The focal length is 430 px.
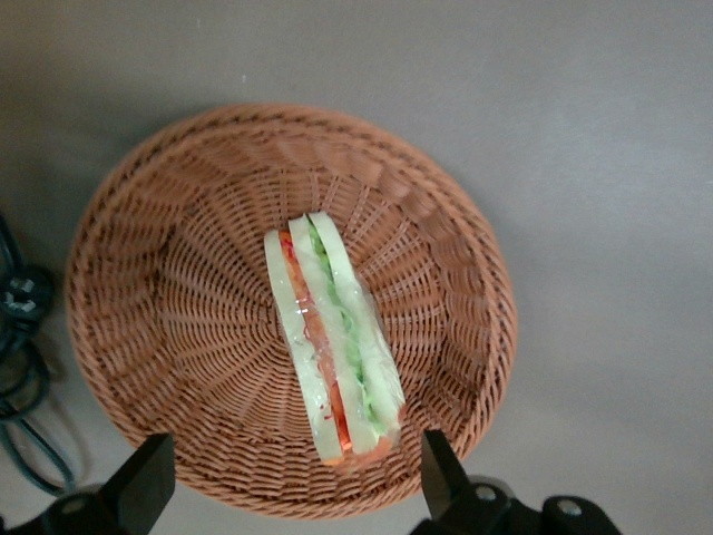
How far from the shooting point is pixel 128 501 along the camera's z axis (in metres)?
0.113

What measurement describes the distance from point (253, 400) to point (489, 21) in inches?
12.22

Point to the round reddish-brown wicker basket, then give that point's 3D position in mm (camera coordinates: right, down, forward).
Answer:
[168, 336], at (-146, 48, 329)

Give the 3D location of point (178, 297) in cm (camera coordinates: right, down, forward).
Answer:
(-13.3, 1.8, 31.7)

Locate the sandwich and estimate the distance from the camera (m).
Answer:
[332, 344], 0.230 m

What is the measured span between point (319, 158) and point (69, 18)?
186 millimetres

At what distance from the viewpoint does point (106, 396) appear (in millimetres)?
299

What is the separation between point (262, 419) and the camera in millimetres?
344

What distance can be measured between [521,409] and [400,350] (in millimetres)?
115

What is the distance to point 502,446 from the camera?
353 mm

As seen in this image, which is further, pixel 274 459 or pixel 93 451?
pixel 93 451

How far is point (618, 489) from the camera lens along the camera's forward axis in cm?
35.8

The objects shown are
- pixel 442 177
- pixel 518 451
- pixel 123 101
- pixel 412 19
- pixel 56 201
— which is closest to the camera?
pixel 442 177

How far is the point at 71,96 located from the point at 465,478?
0.335m

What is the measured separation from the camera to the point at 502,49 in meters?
0.265

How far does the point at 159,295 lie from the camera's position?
0.320 m

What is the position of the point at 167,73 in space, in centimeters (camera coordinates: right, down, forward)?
(-12.6, -13.2, 28.3)

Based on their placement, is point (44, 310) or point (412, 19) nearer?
point (412, 19)

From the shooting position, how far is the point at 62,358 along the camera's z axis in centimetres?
35.9
